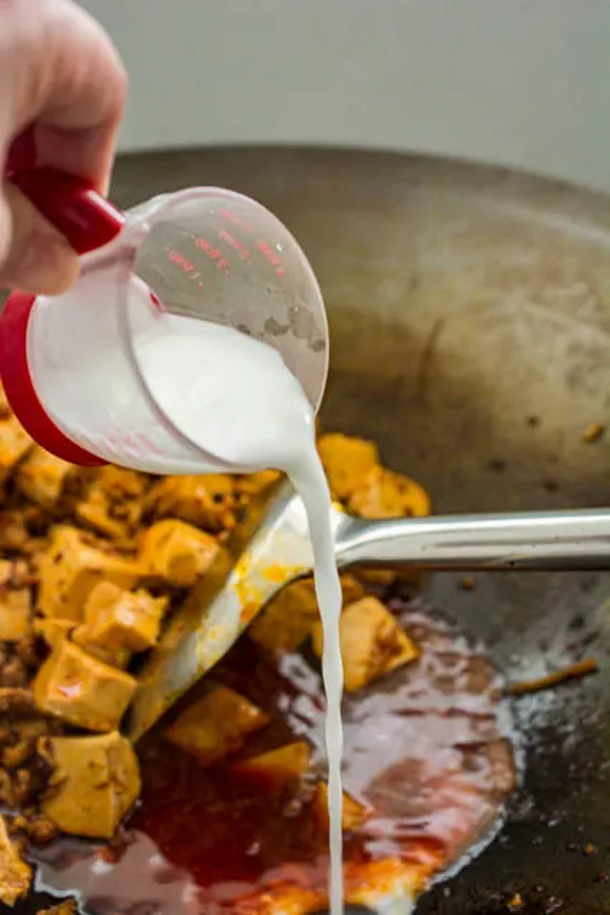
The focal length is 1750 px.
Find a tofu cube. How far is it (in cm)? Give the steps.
Location: (92, 783)
Endpoints: (78, 835), (105, 735)
Span in the image = sqrt((105 - 78)^2 + (835 - 735)^2) = 104 px
Physical span: about 2.1 cm
Depth = focal length * physical span / span in the image = 1750 * 2.1 / 104 = 35.3 cm
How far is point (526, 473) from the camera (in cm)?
41.2
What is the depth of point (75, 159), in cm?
26.5
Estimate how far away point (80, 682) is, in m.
0.355
